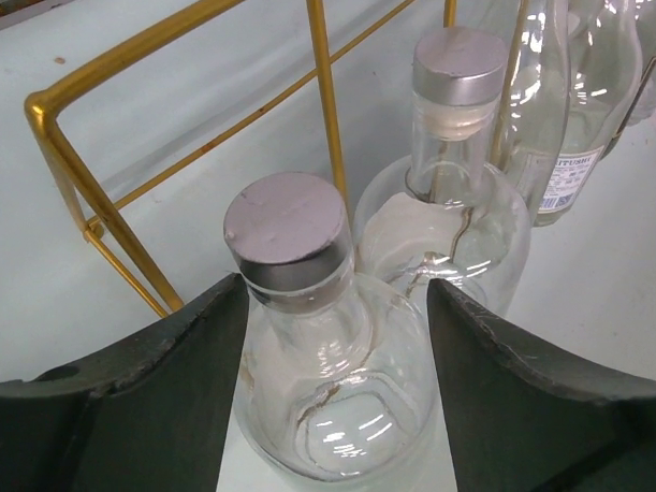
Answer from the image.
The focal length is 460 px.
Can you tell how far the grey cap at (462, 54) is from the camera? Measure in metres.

0.161 metres.

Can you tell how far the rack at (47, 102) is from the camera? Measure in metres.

0.097 metres.

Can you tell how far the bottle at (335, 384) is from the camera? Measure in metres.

0.171 metres.

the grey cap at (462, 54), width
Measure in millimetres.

Looks like 31 millimetres.

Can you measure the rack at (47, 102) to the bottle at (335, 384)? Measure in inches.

approx 5.0 inches

